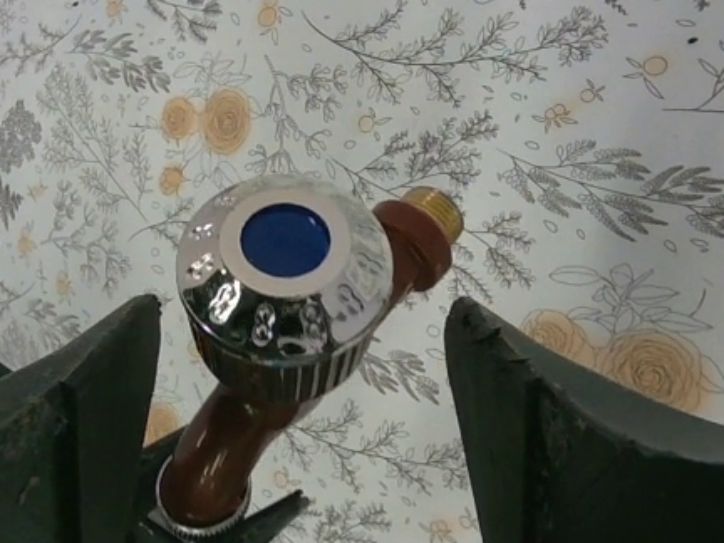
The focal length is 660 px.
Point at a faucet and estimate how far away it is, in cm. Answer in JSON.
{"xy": [292, 272], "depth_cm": 13.0}
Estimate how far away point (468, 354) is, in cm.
12.7
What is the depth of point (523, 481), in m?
0.10
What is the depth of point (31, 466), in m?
0.08
